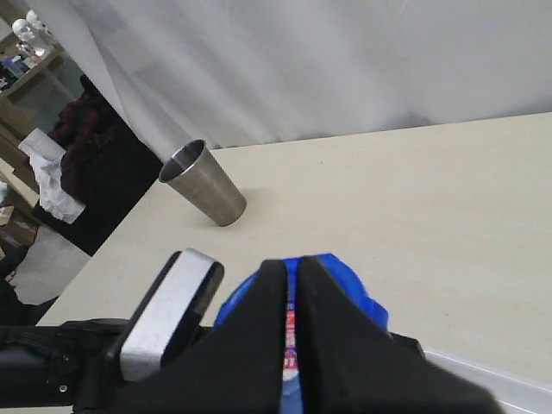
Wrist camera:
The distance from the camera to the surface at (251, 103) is 72.6 cm.
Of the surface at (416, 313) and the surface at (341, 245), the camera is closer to the surface at (416, 313).
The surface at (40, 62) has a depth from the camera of 369.0 cm.
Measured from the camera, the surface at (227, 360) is 6.6 cm away.
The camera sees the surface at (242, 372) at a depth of 6.2 cm.
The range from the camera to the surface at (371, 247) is 47.6 cm.
